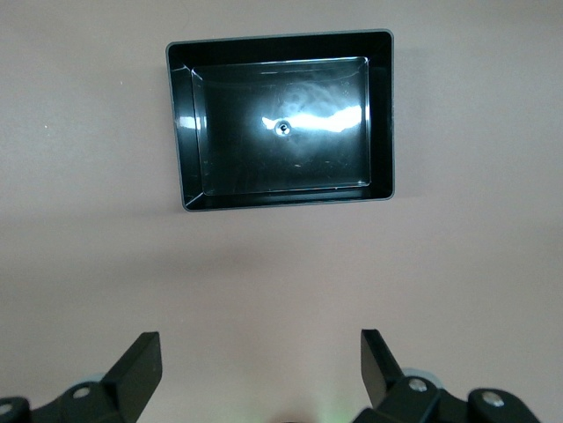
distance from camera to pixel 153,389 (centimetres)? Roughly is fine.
around 14cm
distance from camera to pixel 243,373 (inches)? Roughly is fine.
around 26in
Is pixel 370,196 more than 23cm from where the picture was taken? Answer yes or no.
yes
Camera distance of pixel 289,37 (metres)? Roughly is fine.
around 0.48m
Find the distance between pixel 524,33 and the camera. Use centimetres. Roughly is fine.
around 56cm
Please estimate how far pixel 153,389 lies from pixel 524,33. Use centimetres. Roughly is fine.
around 72cm
